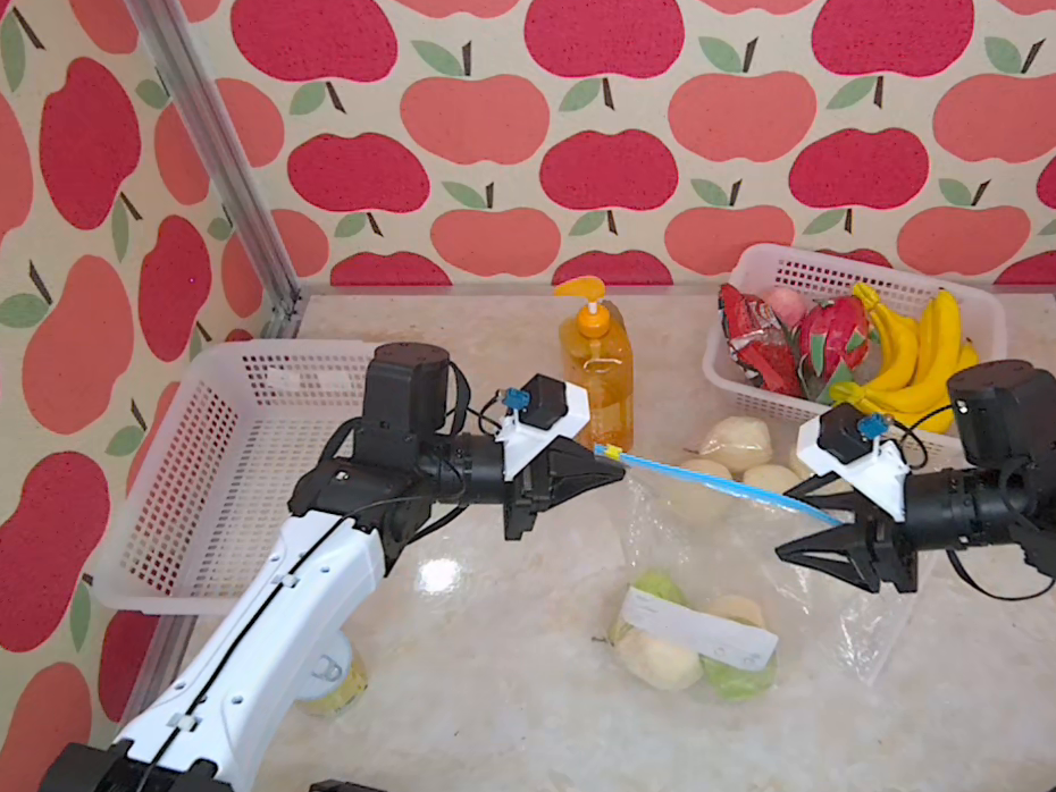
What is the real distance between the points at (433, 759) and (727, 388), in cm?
51.0
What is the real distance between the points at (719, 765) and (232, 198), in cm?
92.2
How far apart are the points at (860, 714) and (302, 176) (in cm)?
95.2
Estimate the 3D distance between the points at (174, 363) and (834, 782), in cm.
86.4
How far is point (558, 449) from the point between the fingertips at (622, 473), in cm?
6.8
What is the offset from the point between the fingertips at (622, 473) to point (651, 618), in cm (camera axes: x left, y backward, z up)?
-2.5, -2.1, -13.2
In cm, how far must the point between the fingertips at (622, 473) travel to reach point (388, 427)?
20.4
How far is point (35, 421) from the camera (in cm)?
75.2
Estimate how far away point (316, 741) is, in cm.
83.5
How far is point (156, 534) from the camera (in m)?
0.911
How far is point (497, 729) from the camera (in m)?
0.845
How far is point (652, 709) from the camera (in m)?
0.856
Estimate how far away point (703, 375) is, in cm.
101.0
